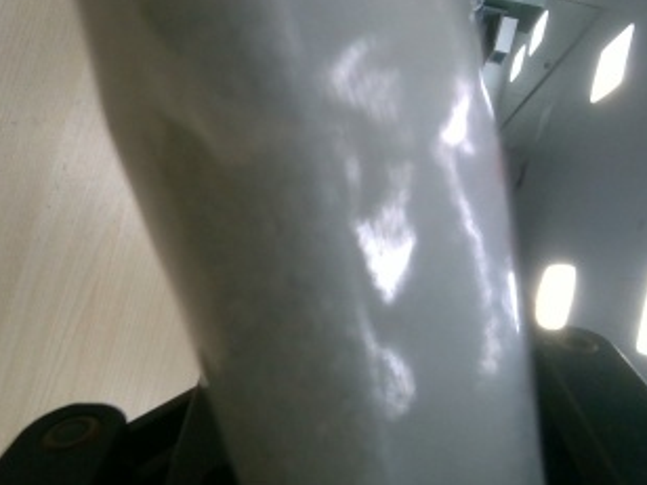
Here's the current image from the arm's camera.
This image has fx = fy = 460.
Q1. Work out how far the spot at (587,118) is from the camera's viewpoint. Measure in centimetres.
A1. 258.3

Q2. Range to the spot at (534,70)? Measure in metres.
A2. 2.848

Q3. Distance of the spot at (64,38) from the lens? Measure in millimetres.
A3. 208

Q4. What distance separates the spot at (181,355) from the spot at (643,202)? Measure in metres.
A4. 2.561

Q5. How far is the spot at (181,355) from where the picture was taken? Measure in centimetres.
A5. 45.3

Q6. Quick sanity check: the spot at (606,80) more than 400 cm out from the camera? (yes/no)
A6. no

